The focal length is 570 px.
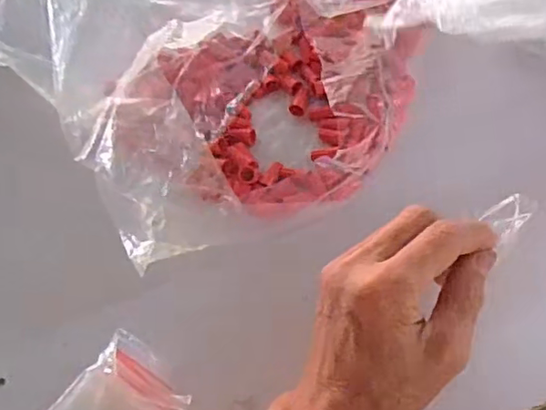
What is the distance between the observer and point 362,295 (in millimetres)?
255

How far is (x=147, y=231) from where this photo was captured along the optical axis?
0.38 m

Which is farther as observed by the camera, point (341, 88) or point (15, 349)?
point (15, 349)

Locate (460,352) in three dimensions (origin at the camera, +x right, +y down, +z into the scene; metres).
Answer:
(0.093, 0.073, 0.265)

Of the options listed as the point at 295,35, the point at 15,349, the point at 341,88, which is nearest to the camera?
the point at 341,88

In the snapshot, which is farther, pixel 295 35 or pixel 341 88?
pixel 295 35

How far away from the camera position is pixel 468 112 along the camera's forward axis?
439 mm

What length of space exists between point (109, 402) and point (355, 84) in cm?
24.7

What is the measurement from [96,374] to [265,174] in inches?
6.46

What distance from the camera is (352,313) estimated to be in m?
0.26

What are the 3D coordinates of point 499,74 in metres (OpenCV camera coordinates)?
(0.176, -0.101, 0.420)

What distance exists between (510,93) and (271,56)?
0.19 meters

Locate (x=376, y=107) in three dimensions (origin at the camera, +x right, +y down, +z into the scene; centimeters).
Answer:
(6.9, -6.3, 36.8)

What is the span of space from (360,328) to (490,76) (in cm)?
26.2

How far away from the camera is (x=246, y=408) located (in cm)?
34.6

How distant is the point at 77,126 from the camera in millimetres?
405

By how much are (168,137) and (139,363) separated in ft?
0.47

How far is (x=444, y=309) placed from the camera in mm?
276

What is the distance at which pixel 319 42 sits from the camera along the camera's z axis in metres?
0.42

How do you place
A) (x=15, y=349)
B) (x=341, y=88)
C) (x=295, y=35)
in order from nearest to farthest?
(x=341, y=88) < (x=295, y=35) < (x=15, y=349)

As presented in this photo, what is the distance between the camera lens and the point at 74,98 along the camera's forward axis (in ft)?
1.51

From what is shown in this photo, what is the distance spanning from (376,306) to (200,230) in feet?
0.53
